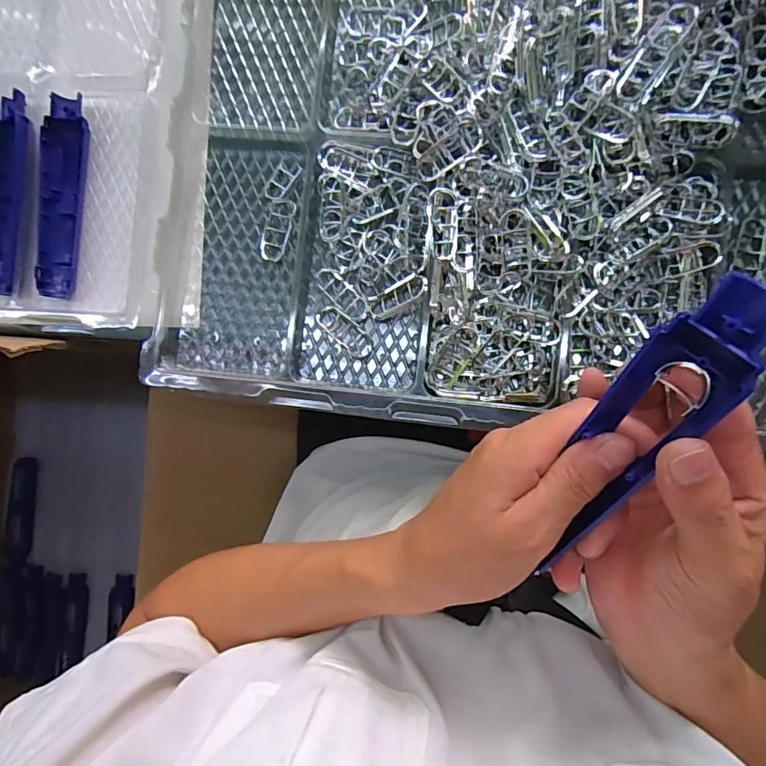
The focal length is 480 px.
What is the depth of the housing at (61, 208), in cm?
40.9
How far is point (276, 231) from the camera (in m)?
0.392
